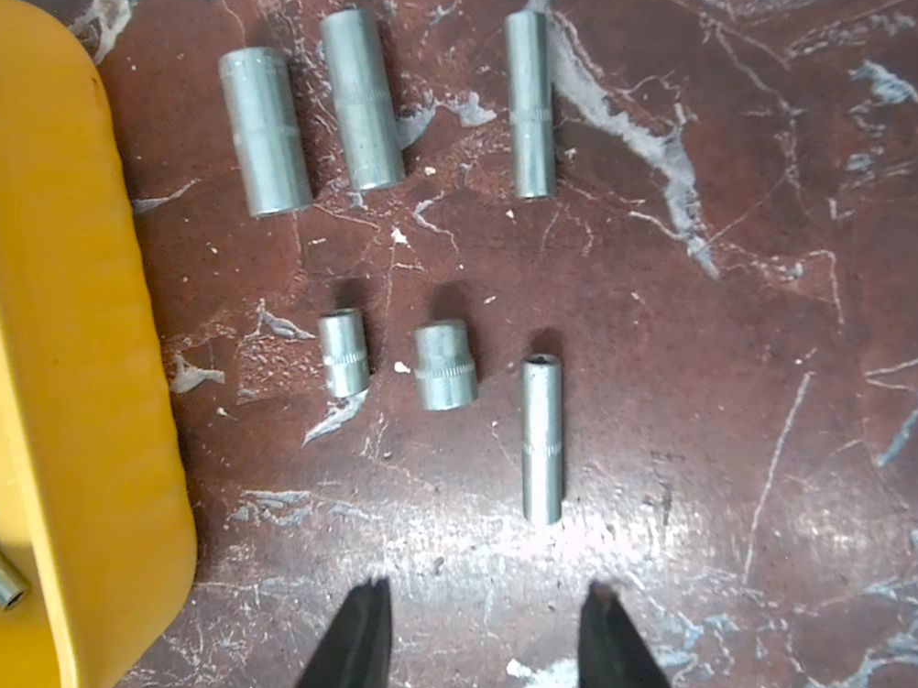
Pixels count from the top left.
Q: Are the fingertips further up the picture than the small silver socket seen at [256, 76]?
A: No.
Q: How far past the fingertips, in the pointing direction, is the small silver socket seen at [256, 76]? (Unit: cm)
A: 12.6 centimetres.
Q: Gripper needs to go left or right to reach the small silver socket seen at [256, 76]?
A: left
